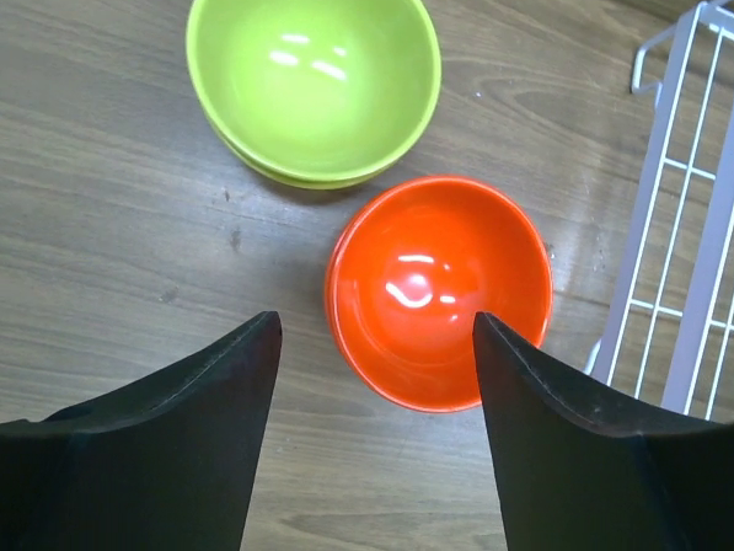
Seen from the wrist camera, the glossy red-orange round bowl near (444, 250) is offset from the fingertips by 1.3 inches to the right.
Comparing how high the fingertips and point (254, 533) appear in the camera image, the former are higher.
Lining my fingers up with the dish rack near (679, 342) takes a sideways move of 5.3 inches to the right.
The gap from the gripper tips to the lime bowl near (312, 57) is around 6.2 inches.
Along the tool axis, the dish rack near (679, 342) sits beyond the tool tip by 1.2 inches.
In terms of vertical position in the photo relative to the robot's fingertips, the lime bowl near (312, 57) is further up.
